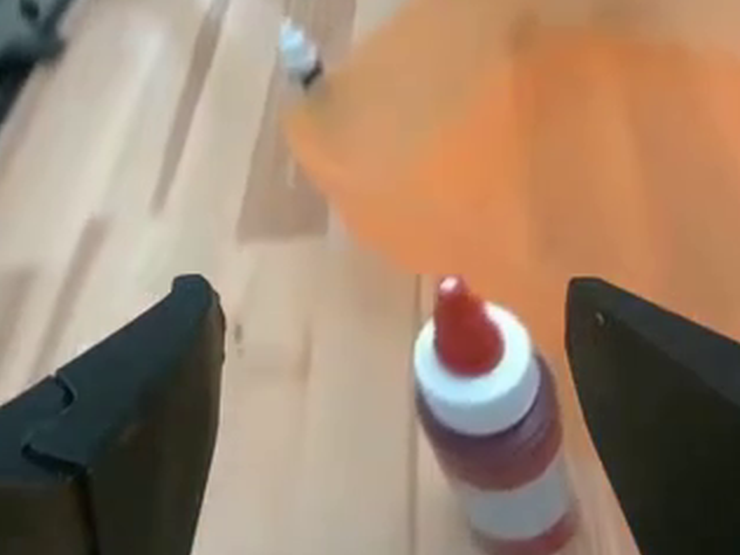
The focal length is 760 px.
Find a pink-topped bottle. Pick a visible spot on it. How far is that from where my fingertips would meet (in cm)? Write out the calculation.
Where the fingertips would meet: pixel (396, 304), depth ≈ 10.9 cm
Pink-topped bottle: pixel (485, 382), depth ≈ 16.5 cm
Forward = object depth − fingertip depth = 16.5 − 10.9 = 5.6 cm
Right of the fingertips ≈ 2.5 cm
Down from the fingertips ≈ 2.7 cm
Straight-line distance = √(forward² + right² + down²) = √(5.6² + 2.5² + 2.7²) = 6.7 cm
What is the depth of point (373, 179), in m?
0.342
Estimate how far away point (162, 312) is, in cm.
9.5
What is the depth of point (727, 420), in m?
0.070
